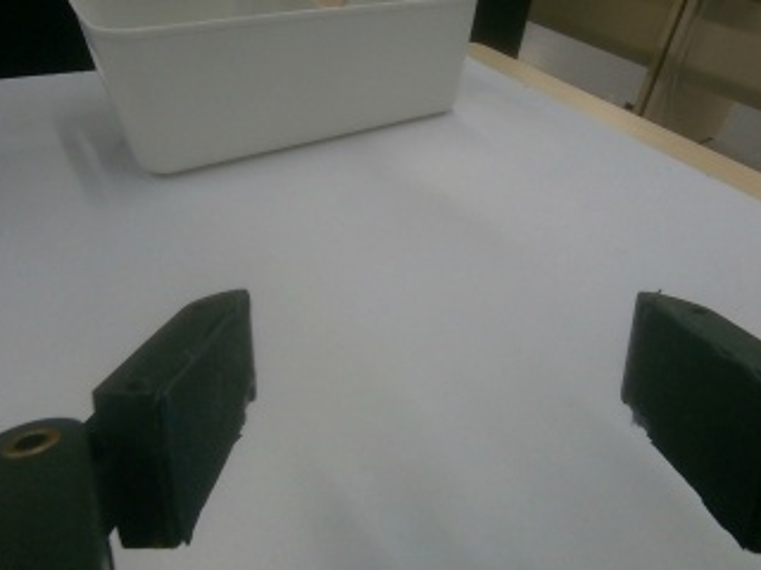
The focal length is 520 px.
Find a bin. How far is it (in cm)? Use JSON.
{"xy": [281, 72], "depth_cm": 33.6}
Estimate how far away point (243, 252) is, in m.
0.288
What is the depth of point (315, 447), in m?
0.202
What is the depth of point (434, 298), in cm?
26.9
